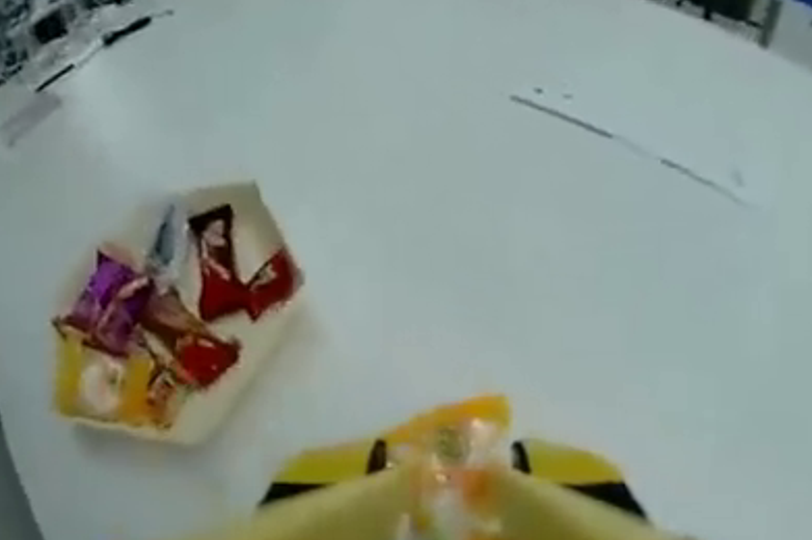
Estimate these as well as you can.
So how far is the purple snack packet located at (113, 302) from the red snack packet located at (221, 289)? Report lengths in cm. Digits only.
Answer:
9
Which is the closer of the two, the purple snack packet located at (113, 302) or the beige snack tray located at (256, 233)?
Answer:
purple snack packet
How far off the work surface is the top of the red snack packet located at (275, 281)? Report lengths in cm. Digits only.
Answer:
3
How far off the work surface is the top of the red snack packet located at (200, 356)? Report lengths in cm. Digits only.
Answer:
2
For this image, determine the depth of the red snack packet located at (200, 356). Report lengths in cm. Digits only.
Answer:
23
